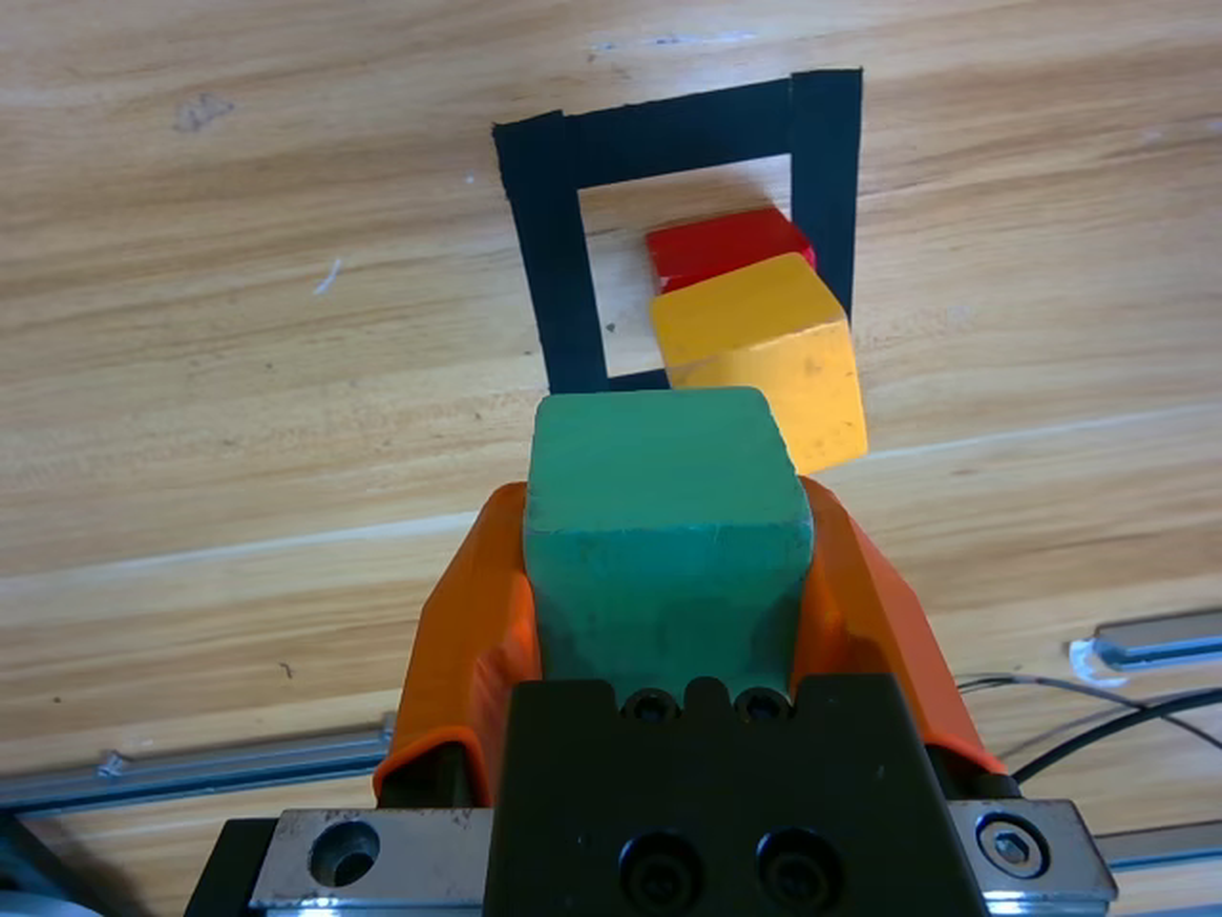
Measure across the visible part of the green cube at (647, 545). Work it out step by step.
Actual span ≈ 4.2 cm
Opposite edges: (524, 550), (814, 540)
Apparent span = √((814 − 524)² + (550 − 540)²) = 290 px
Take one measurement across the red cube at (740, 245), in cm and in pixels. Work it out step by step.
Actual span ≈ 4.1 cm
Opposite edges: (652, 260), (803, 236)
Apparent span = √((803 − 652)² + (260 − 236)²) = 153 px
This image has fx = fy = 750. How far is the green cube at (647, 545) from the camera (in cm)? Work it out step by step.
Distance = focal length × actual span ÷ apparent span = 750 × 4.2 ÷ 290 = 10.9 cm
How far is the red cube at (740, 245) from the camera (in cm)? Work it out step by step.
Distance = focal length × actual span ÷ apparent span = 750 × 4.1 ÷ 153 = 20.1 cm
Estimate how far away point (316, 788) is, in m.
0.37
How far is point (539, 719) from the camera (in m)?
0.08
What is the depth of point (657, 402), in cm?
13.2
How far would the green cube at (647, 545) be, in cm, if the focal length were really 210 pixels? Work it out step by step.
Distance = focal length × actual span ÷ apparent span = 210 × 4.2 ÷ 290 = 3.0 cm
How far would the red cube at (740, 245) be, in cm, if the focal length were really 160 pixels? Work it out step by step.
Distance = focal length × actual span ÷ apparent span = 160 × 4.1 ÷ 153 = 4.3 cm
